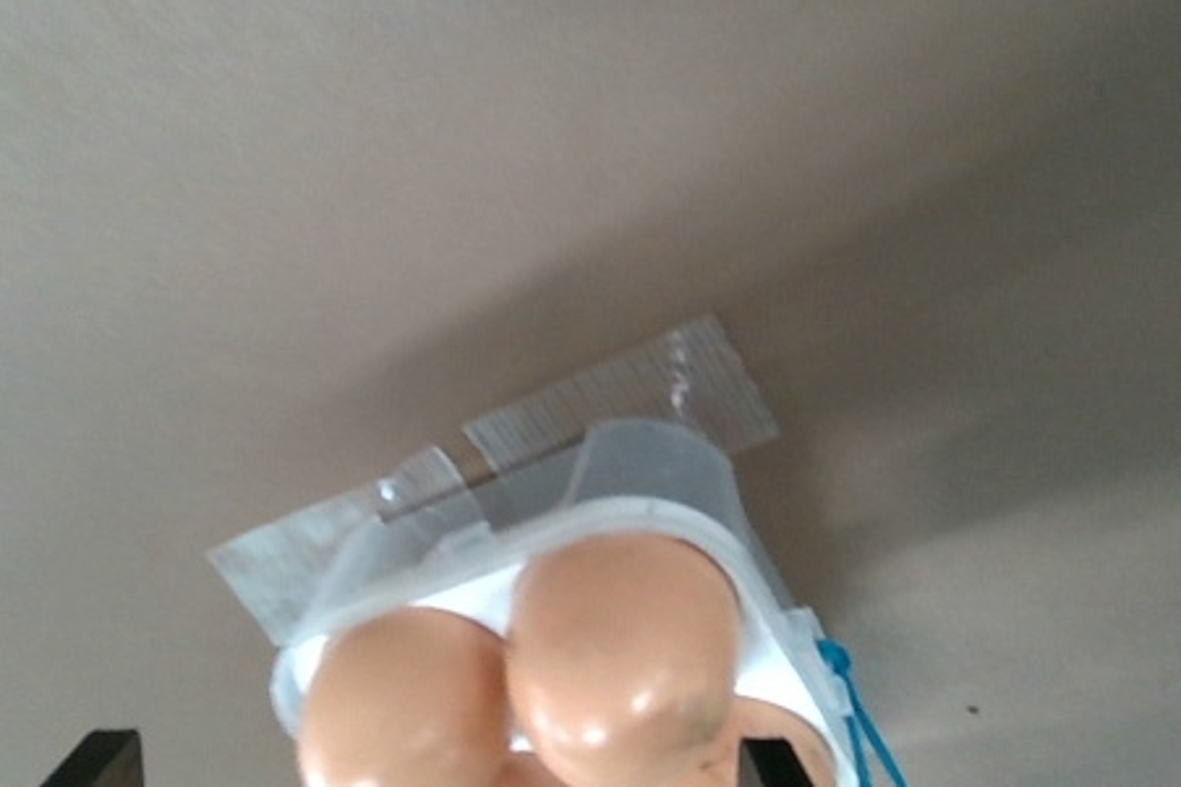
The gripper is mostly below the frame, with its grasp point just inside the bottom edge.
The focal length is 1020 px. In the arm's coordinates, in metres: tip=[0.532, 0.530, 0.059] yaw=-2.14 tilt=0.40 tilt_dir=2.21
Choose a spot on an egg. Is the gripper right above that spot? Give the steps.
Egg: at (401, 741)
Where the gripper would land: (476, 648)
Error right in the picture ≈ -0.012 m
Error up in the picture ≈ -0.010 m
Picture right, in the arm's axes = (cos(yaw), sin(yaw)) = (cos(-2.14), sin(-2.14)) = (-0.539, -0.842)
Picture up, in the arm's axes = (-sin(yaw), cos(yaw)) = (0.842, -0.539)
Move = error right × picture right + error up × picture up = -0.012 × (-0.539, -0.842) + (-0.010) × (0.842, -0.539) = (-0.002, 0.015) m
Target = tip + move = (0.532, 0.530) + (-0.002, 0.015) = (0.530, 0.545) m
Length of the move = √((-0.002)² + 0.015²) = 0.015 m
Lined up (within 0.02 m)? 0.015 < 0.02, so yes
